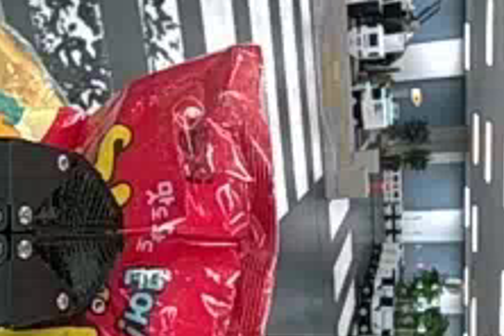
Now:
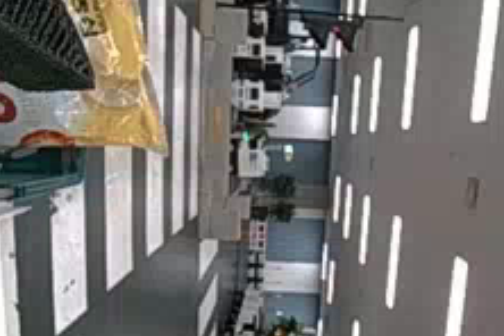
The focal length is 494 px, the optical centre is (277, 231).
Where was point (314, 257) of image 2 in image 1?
[455, 203]
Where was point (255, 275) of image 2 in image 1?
[392, 227]
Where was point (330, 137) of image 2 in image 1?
[464, 71]
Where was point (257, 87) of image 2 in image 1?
[376, 32]
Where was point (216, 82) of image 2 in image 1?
[330, 37]
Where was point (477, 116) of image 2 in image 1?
out of view
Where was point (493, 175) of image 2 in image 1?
out of view
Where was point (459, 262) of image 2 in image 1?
out of view
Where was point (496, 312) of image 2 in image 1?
out of view
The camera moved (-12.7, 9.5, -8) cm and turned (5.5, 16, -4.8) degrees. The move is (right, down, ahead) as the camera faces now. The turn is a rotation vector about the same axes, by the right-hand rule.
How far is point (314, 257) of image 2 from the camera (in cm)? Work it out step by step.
In image 1: (455, 203)
Lens distortion: small
With the camera's turn undone = (455, 203) rotated by (-5.5, -16, 4.8) degrees = (310, 259)
Disparity in x = 310 − 314 = -4 px, too small to triangulate
Estimated depth ≈ 1289.3 cm
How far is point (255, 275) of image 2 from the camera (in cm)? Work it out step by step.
In image 1: (392, 227)
Lens distortion: small
With the camera's turn undone = (392, 227) rotated by (-5.5, -16, 4.8) degrees = (250, 278)
Disparity in x = 250 − 255 = -5 px, too small to triangulate
Estimated depth ≈ 1312.2 cm
